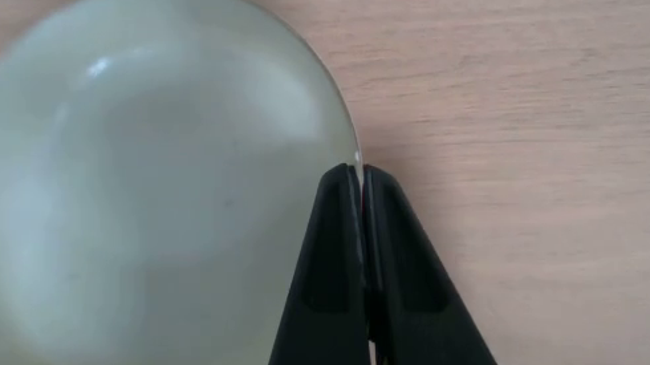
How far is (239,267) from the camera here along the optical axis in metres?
0.154

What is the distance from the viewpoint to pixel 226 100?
0.532 ft

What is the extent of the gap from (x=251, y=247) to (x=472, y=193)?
0.079 metres

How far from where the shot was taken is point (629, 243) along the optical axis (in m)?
0.137

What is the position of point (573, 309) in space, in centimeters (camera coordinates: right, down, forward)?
(7.6, 3.9, 13.2)

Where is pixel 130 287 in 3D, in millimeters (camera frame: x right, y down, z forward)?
(-71, 38, 158)

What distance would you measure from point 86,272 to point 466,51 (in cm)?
16.3

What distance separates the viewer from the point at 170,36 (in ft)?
0.536

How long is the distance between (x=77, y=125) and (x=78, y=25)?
0.037 metres

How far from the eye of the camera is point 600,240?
0.452 feet

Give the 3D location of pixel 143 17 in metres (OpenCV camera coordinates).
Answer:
(-0.067, -0.061, 0.161)

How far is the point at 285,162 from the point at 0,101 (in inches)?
4.29

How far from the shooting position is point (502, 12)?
16.8cm

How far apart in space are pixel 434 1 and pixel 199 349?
0.157 meters

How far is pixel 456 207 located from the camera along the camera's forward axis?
146mm

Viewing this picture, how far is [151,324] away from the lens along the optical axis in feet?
0.507

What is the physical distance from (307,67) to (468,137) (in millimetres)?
62

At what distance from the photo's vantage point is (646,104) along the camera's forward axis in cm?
15.1
